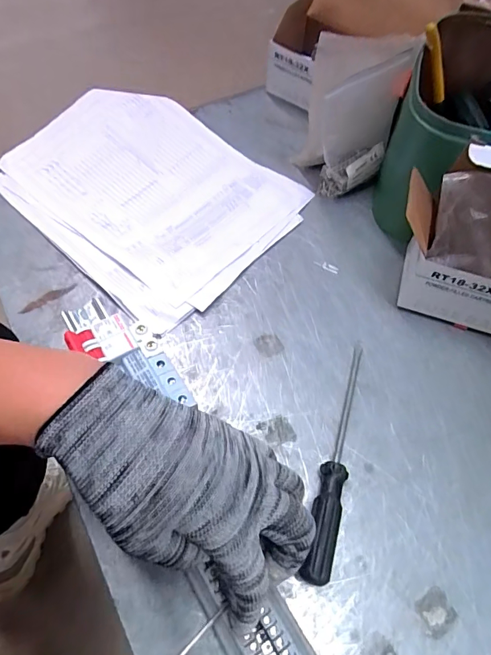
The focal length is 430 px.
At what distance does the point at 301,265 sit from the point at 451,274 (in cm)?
14.3

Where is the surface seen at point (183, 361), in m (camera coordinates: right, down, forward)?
(-0.055, 0.030, 0.384)

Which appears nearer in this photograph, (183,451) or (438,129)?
(183,451)

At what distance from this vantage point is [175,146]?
505 millimetres

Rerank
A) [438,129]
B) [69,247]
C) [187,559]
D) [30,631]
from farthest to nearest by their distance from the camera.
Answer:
1. [30,631]
2. [69,247]
3. [438,129]
4. [187,559]

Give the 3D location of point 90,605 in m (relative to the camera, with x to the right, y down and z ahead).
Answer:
(-0.234, 0.421, 0.651)

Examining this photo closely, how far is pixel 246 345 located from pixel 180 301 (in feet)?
0.249

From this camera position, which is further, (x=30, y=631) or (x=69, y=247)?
(x=30, y=631)

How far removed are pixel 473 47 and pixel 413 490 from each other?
46.1 centimetres

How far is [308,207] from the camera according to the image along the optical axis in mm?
486

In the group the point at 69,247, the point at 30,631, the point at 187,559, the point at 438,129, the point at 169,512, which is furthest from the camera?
the point at 30,631

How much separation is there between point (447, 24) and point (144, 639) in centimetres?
62.1

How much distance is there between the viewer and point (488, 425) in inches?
14.57

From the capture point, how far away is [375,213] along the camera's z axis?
0.483 m

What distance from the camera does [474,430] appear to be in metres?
0.367

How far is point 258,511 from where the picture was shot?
0.220 meters

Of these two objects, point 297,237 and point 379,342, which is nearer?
point 379,342

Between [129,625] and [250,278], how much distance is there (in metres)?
0.300

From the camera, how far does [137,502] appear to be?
7.89 inches

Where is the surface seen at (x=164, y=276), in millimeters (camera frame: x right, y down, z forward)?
(-79, -50, 420)

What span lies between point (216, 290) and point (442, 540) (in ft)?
0.916

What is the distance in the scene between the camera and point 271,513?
22.5cm

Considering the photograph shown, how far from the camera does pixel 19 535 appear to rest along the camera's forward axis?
23.20 inches
